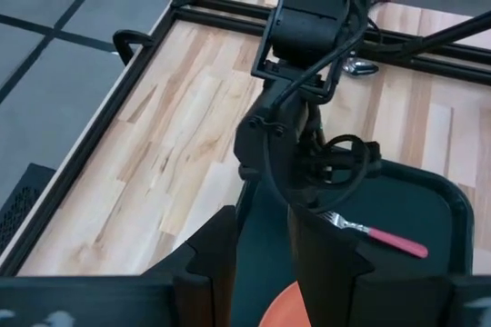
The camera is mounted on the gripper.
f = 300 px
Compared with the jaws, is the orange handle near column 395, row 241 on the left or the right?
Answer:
right
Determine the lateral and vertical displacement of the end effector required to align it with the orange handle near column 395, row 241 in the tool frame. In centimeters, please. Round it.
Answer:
24 right, 21 down
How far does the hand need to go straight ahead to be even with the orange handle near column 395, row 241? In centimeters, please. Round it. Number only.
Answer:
29
